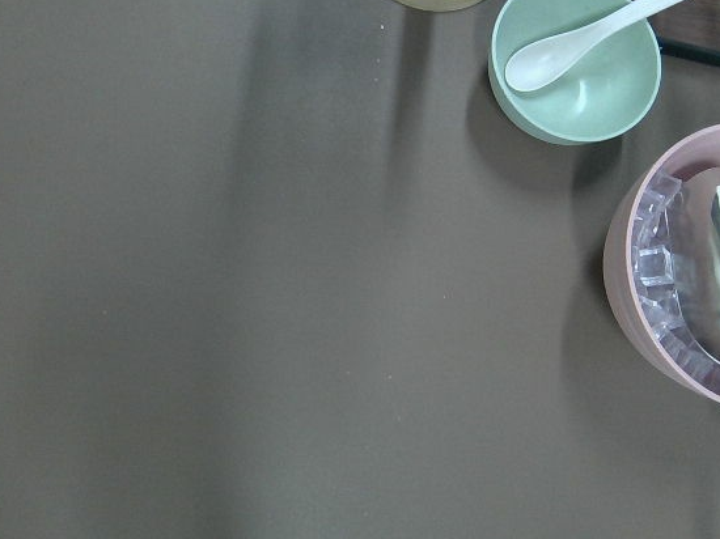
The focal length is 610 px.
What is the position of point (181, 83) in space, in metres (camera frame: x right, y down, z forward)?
(-0.140, -0.146, 0.470)

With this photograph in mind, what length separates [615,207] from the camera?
0.499m

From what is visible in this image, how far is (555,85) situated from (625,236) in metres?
0.163

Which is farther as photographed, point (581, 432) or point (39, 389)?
point (581, 432)

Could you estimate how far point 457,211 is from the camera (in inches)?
18.99

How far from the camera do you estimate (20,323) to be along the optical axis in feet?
1.422

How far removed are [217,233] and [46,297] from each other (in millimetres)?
129

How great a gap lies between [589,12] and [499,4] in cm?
7.4

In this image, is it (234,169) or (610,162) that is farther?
(610,162)

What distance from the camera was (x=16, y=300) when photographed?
1.428 ft

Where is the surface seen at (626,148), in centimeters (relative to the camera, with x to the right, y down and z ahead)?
(22.4, -10.2, 50.7)

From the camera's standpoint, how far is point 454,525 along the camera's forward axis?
45.1 centimetres

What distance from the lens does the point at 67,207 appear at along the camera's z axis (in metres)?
0.448

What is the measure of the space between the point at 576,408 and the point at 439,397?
11.0cm

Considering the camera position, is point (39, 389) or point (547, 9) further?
point (547, 9)

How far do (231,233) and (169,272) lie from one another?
0.176ft

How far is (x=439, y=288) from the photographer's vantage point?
1.550 ft

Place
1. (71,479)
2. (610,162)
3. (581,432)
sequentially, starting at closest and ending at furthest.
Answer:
(71,479) < (581,432) < (610,162)

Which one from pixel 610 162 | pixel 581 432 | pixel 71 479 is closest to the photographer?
pixel 71 479

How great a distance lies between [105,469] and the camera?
0.428 m

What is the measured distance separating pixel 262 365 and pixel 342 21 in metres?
0.284

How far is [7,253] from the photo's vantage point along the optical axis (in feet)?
1.439

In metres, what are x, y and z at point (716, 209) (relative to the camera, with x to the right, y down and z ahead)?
(0.253, -0.042, 0.427)
